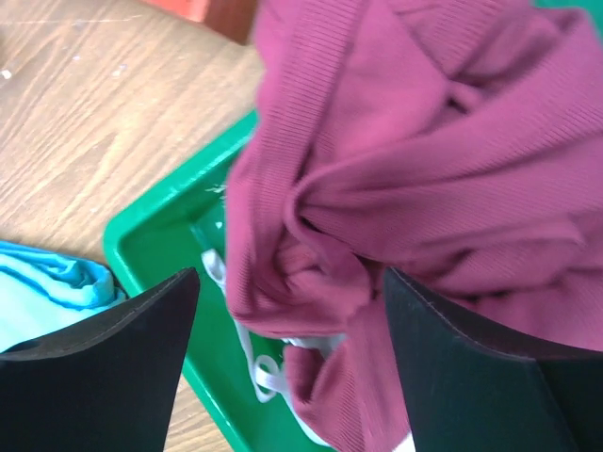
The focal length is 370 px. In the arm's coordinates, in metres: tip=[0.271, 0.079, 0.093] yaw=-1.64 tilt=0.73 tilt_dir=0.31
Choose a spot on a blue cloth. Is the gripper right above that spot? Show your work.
Blue cloth: at (51, 291)
Where the gripper would land: (312, 255)
Error right in the image ≈ -0.188 m
Error up in the image ≈ -0.043 m
Image right, in the arm's axes = (cos(yaw), sin(yaw)) = (cos(-1.64), sin(-1.64)) = (-0.069, -0.998)
Image up, in the arm's axes = (-sin(yaw), cos(yaw)) = (0.998, -0.069)
Move = error right × image right + error up × image up = -0.188 × (-0.069, -0.998) + (-0.043) × (0.998, -0.069) = (-0.030, 0.191) m
New position = tip + move = (0.271, 0.079) + (-0.030, 0.191) = (0.241, 0.270) m
Length of the move = √((-0.030)² + 0.191²) = 0.193 m
Lined up (within 0.02 m)? 0.193 ≥ 0.02, so no
